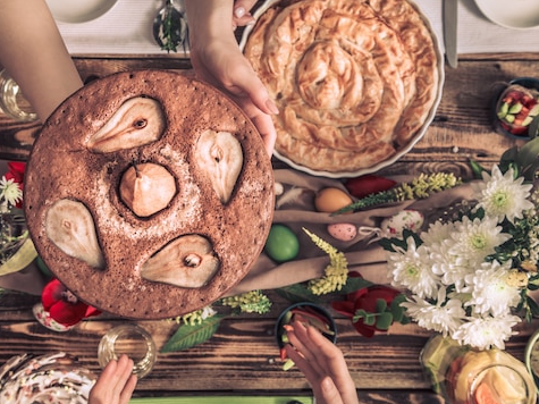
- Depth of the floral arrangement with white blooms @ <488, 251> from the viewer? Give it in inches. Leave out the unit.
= 29
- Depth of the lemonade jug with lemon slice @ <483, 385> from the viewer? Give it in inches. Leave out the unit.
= 34
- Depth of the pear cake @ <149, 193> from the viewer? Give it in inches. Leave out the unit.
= 26
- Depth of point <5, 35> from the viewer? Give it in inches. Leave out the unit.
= 33
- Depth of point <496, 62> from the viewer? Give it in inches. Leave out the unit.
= 39
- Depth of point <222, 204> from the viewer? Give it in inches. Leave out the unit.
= 27
